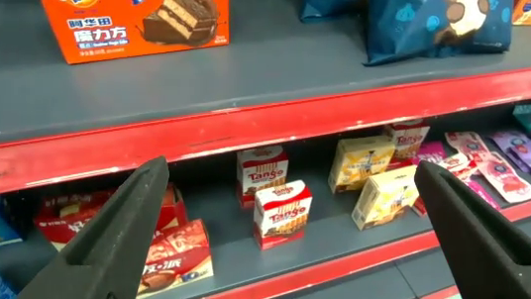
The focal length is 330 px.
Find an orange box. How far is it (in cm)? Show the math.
Location: (106, 29)
Endpoints: (53, 32), (228, 32)
Size in pixels = 228 - 53 = 175 px
True size ≈ 16.1 cm
Distance from the camera = focal length · true size / size in pixels = 330 · 16.1 / 175 = 30.4 cm
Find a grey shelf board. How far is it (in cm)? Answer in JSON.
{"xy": [29, 97], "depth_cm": 27.3}
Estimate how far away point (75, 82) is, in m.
0.292
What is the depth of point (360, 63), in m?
0.355
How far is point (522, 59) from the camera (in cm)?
39.3
